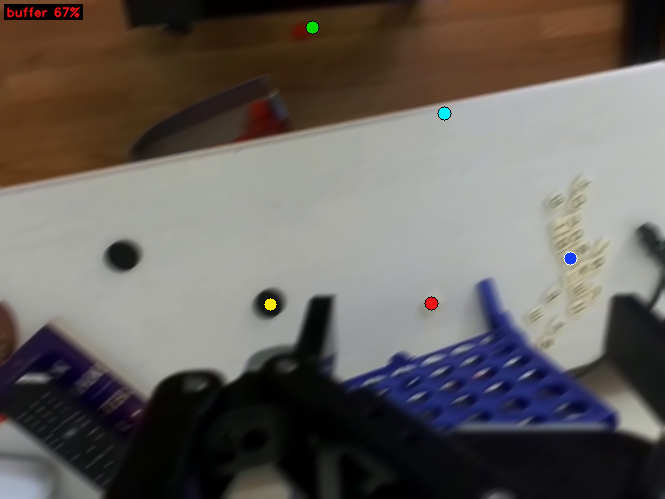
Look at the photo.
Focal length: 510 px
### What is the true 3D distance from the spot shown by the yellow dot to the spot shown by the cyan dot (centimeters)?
~29.0 centimeters

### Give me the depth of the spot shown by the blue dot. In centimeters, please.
~61.2 centimeters

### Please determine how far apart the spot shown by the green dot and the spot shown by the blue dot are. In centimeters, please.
~79.6 centimeters

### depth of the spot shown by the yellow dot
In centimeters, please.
~57.9 centimeters

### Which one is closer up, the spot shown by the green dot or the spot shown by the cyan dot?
The spot shown by the cyan dot

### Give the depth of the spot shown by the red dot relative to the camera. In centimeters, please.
~60.3 centimeters

